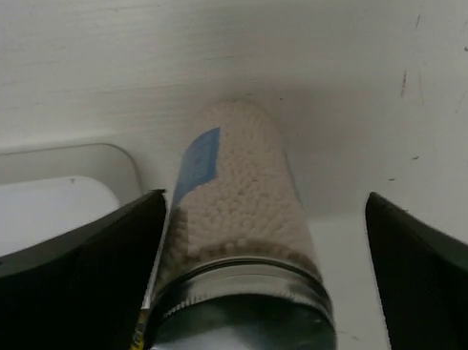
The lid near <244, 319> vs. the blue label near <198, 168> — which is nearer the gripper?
blue label

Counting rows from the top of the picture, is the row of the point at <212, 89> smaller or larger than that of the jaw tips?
smaller

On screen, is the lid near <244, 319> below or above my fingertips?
below

